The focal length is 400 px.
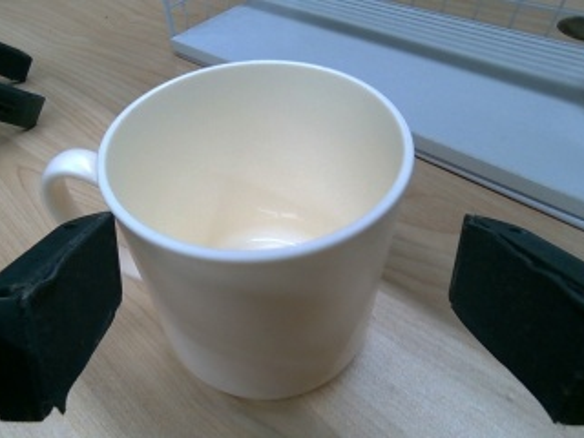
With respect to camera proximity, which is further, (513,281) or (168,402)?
(168,402)

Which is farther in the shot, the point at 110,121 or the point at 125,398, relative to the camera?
the point at 110,121

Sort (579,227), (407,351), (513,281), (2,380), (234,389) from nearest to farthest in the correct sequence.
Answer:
(2,380)
(513,281)
(234,389)
(407,351)
(579,227)

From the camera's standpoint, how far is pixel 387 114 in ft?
0.388

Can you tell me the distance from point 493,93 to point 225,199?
0.604 feet

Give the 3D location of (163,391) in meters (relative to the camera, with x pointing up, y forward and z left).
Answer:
(-0.066, 0.147, 0.049)

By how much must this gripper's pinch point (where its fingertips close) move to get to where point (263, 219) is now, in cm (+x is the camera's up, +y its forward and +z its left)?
(0.6, 6.2, 1.0)

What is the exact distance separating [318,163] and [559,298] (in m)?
0.096

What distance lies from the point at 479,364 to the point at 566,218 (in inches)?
3.65

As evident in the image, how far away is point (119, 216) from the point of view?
76 millimetres

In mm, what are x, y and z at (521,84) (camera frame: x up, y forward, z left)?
(82, 256, -139)

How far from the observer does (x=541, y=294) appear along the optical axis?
0.074 m

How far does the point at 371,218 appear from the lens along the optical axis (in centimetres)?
8.7

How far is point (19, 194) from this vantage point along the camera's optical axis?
0.714 feet

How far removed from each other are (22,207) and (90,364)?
11.4cm

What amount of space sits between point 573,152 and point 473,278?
0.167 metres

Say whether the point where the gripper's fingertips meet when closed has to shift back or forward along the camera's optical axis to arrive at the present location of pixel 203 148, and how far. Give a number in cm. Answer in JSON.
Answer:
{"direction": "forward", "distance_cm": 3.3}

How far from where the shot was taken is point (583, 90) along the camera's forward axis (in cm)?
25.1

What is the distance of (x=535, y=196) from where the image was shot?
204mm

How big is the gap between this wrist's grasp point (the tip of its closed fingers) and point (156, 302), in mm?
43

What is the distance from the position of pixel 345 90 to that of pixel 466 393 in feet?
0.383

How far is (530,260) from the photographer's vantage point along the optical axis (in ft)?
0.256

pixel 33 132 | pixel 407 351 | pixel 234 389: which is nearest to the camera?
pixel 234 389

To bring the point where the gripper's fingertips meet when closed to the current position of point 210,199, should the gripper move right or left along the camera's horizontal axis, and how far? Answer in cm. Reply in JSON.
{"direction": "left", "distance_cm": 3.1}

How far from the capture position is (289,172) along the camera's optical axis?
6.30 inches

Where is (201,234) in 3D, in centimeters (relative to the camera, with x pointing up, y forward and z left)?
(-0.6, 16.2, 3.8)

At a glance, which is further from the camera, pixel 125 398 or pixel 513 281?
pixel 125 398
